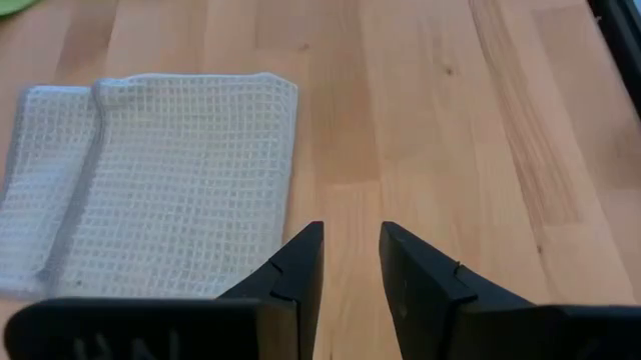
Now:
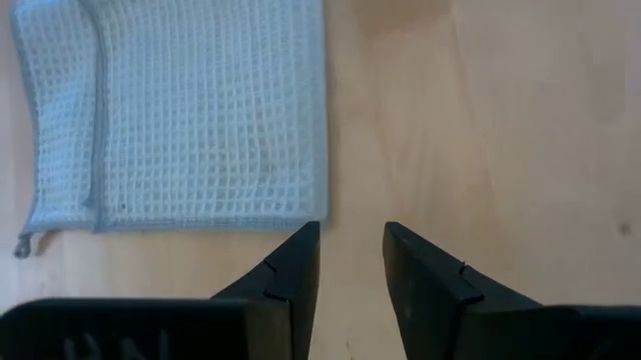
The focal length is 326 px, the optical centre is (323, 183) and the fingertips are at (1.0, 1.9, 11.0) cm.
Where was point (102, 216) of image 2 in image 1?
[53, 289]
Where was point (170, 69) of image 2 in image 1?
[160, 168]
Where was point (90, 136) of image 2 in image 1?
[63, 211]
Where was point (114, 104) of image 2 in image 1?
[97, 188]
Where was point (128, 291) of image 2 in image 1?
out of view
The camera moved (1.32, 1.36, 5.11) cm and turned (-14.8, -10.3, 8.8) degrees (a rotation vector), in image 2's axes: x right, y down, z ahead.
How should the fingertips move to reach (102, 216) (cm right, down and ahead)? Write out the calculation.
Same point in image 1: (53, 289)
Lens distortion: small
With the camera's turn undone = (53, 289) rotated by (14.8, 10.3, -8.8) degrees = (161, 224)
Parallax in x = 161 − 102 = 59 px
Pixels from centre = 161 − 323 = -162 px
Depth = (focal length × move right − pixels from centre × move ahead) ÷ parallax = (326 × 1.32 − (-162) × 5.11) ÷ 59 = (430.32 − (-827.82)) ÷ 59 = 1258.14 ÷ 59 = 21.3 cm
Right of the camera ≈ -14.6 cm
Down from the camera ≈ 2.2 cm
Offset = (right, down, depth) − fingertips = (-14.6, 2.2, 21.3) − (1.0, 1.9, 11.0) = (-15.6, 0.3, 10.3) cm
Would closing now pinch that exact spot? no
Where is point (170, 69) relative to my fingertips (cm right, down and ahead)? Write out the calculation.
Same point in image 1: (160, 168)
Lens distortion: small
With the camera's turn undone = (160, 168) rotated by (14.8, 10.3, -8.8) degrees = (217, 105)
Parallax in x = 217 − 170 = 47 px
Pixels from centre = 217 − 323 = -106 px
Depth = (focal length × move right − pixels from centre × move ahead) ÷ parallax = (326 × 1.32 − (-106) × 5.11) ÷ 47 = (430.32 − (-541.66)) ÷ 47 = 971.98 ÷ 47 = 20.7 cm
Right of the camera = (x − centre x) × depth ÷ focal length = (170 − 323) × 20.7 ÷ 326 = -9.7 cm
Down from the camera = (y − centre y) × depth ÷ focal length = (69 − 183) × 20.7 ÷ 326 = -7.2 cm
Offset = (right, down, depth) − fingertips = (-9.7, -7.2, 20.7) − (1.0, 1.9, 11.0) = (-10.7, -9.1, 9.7) cm
Would closing now pinch that exact spot? no
